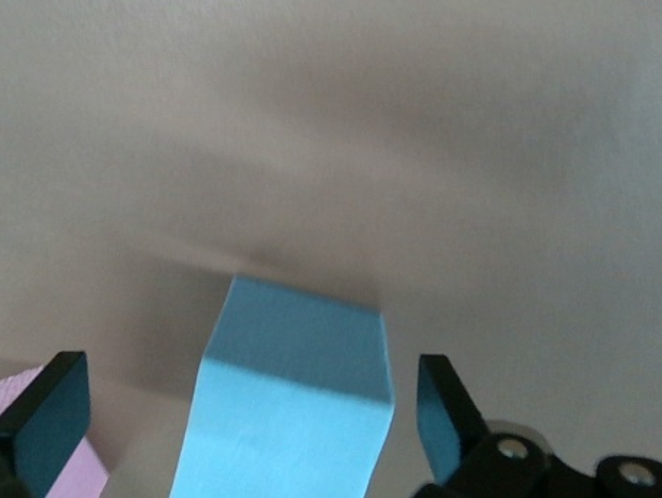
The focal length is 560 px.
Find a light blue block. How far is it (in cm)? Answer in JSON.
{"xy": [291, 413], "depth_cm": 16.4}
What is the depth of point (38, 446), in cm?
12.2
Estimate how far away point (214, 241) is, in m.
0.216
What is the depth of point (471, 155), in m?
0.199
